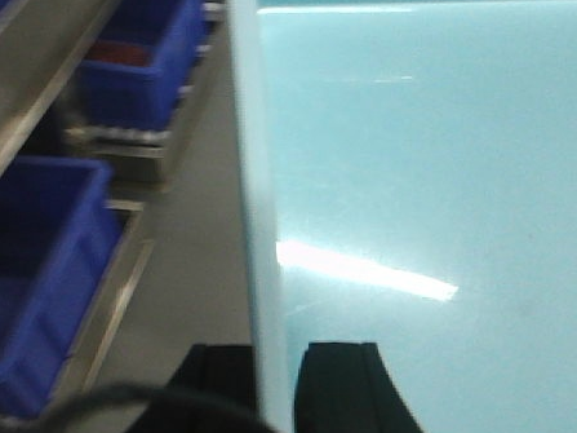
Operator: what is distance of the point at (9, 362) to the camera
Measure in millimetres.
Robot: 821 mm
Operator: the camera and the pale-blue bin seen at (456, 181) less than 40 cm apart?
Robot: yes
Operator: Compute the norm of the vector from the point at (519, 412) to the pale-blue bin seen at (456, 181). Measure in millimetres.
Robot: 73 mm
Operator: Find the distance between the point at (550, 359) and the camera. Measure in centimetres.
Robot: 18.5 cm
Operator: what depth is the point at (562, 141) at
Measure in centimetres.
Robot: 21.5 cm
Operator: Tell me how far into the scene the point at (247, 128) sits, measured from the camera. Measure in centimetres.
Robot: 12.2 cm
